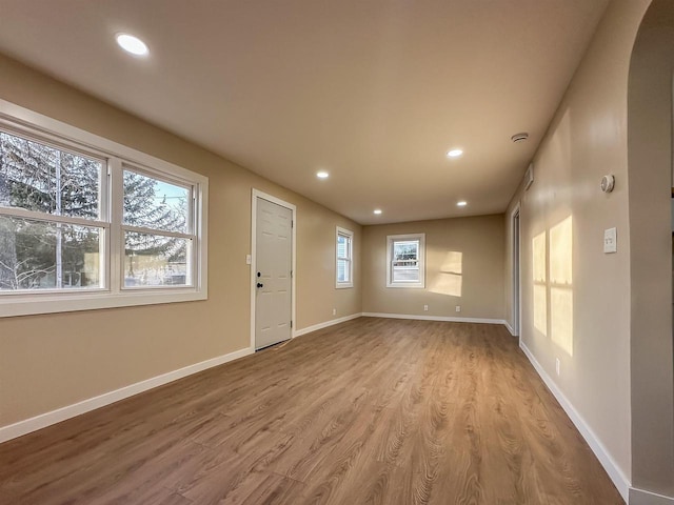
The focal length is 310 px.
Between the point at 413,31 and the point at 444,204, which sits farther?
the point at 444,204

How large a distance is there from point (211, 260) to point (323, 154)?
1732 mm

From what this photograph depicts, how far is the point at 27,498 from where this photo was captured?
4.70 ft

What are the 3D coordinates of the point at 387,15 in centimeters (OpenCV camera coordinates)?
(26, -124, 160)

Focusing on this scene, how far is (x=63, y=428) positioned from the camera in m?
2.06

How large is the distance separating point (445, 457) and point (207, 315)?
2.64 metres

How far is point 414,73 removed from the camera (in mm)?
2049

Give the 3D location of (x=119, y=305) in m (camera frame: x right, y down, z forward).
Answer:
(-1.79, 0.44, 2.52)

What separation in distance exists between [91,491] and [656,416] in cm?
260

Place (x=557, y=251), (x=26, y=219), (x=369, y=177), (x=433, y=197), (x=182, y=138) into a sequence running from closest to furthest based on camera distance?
(x=26, y=219), (x=557, y=251), (x=182, y=138), (x=369, y=177), (x=433, y=197)

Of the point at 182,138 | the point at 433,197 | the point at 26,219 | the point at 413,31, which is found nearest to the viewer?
the point at 413,31

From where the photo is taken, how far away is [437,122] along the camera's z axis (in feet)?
8.84

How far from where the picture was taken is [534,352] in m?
3.48

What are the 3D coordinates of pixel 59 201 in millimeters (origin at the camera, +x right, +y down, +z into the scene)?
(-2032, -374, 2244)

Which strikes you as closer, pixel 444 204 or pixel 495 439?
pixel 495 439

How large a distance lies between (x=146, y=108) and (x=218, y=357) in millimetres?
2570

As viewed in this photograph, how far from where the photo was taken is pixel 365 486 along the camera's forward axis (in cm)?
151

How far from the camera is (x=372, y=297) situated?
777cm

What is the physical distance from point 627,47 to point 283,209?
4.00 metres

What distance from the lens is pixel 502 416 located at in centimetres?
227

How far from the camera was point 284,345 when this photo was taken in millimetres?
4441

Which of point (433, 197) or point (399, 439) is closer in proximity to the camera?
point (399, 439)

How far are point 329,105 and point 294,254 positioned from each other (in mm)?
2892
